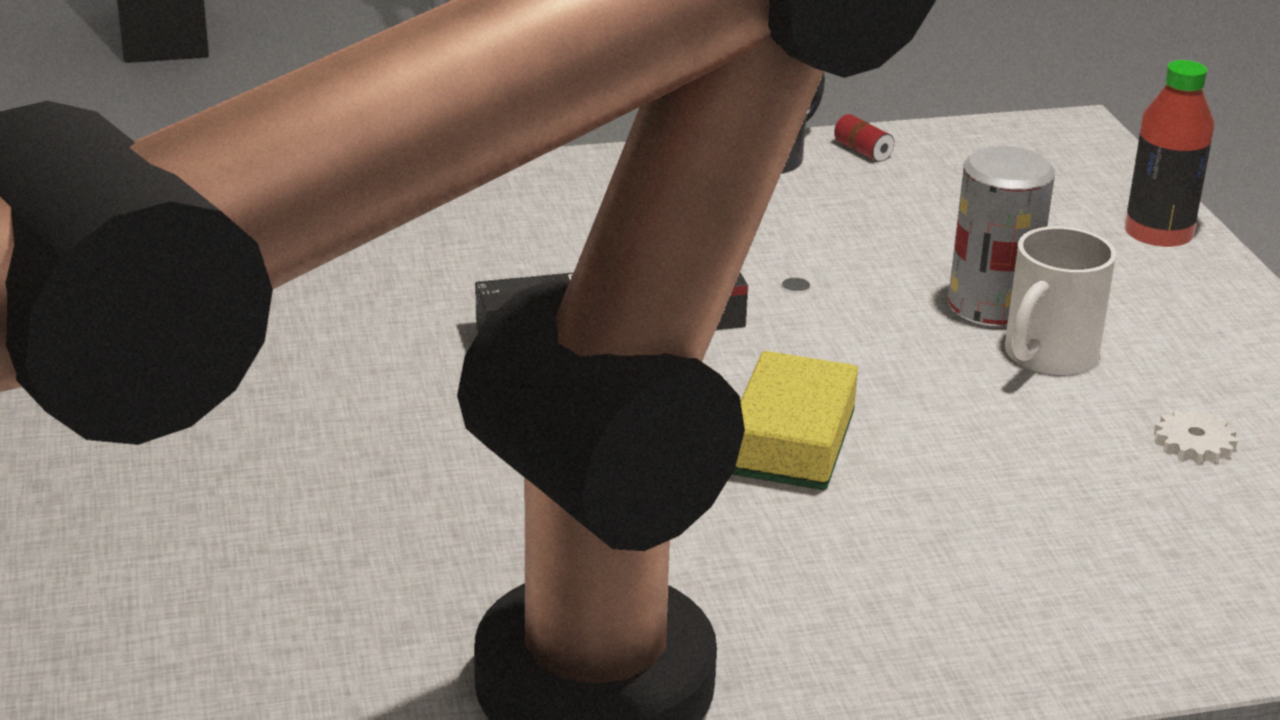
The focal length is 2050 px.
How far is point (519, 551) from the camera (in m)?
1.28
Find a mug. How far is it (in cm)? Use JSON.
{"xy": [1059, 300], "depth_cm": 144.7}
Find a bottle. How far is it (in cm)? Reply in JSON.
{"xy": [1171, 160], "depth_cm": 161.2}
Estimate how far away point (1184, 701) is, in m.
1.17
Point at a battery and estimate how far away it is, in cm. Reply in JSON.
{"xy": [864, 137], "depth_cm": 176.6}
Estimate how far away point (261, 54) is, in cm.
363.7
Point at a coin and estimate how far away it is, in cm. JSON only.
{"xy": [796, 285], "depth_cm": 157.7}
